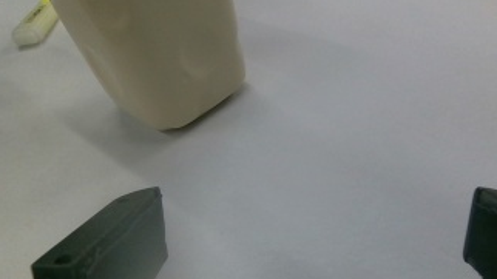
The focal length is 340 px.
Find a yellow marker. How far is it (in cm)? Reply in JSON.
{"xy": [34, 20], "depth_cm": 33.2}
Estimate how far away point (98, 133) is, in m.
0.225
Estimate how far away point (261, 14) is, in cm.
31.9
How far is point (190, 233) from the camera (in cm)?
16.5
